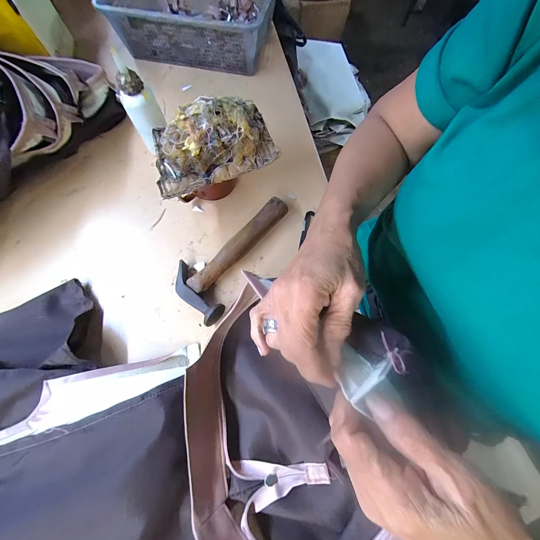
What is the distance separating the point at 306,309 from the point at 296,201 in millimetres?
278

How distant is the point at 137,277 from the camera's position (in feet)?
1.141

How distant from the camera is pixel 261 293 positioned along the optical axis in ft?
0.730

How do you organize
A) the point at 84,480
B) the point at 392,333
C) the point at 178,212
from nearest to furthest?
the point at 392,333 → the point at 84,480 → the point at 178,212

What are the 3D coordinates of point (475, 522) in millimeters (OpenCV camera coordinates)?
(92, 113, 108)

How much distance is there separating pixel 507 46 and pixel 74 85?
0.522 m

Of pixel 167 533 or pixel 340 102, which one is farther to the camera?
pixel 340 102

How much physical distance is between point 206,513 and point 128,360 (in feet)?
0.612

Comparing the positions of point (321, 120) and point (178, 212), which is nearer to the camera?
point (178, 212)

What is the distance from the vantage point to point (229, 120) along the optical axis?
0.960 feet

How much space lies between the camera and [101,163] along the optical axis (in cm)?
41.3

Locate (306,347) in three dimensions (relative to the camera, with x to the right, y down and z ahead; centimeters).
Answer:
(2.2, 4.6, 14.4)

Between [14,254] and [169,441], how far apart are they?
358mm

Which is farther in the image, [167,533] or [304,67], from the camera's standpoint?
[304,67]

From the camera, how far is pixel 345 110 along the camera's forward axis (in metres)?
1.049

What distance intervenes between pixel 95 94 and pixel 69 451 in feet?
1.644

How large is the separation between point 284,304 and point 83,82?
506 mm

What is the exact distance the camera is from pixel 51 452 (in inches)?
9.72

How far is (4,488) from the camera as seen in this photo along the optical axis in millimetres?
236

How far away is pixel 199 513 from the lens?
0.233 m

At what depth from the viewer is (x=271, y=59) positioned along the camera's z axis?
51.9 centimetres

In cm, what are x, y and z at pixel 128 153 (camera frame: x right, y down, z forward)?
(-24.3, -20.0, 41.6)

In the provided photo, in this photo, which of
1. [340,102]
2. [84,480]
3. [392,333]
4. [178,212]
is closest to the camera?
[392,333]
